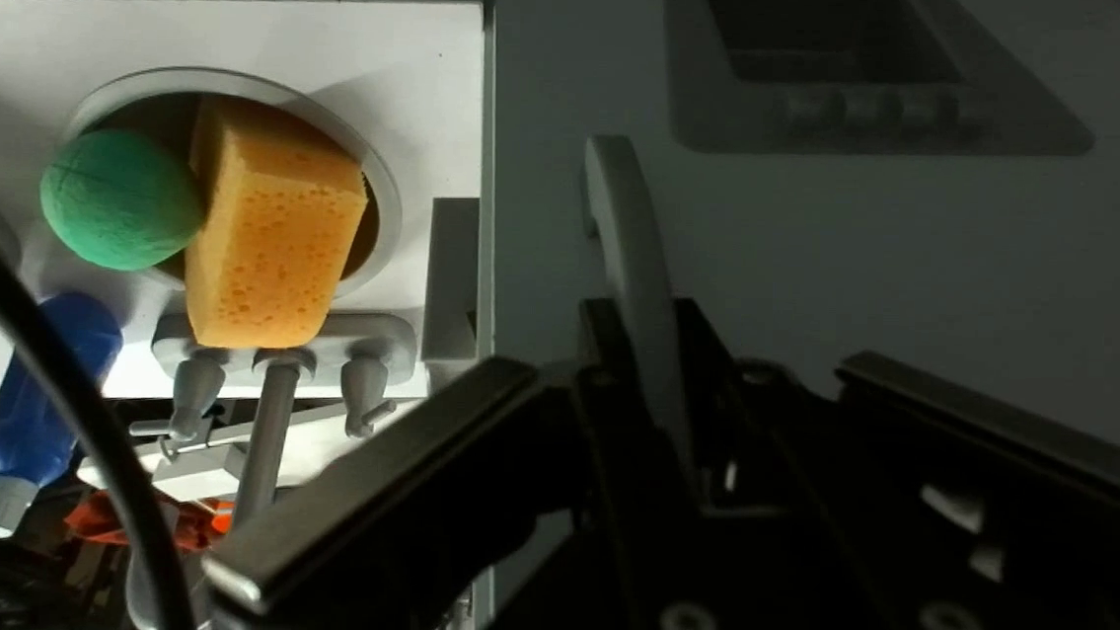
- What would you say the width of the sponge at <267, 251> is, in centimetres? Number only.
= 6.7
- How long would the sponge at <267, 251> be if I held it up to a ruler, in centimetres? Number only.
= 11.7
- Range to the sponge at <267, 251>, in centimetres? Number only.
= 33.2
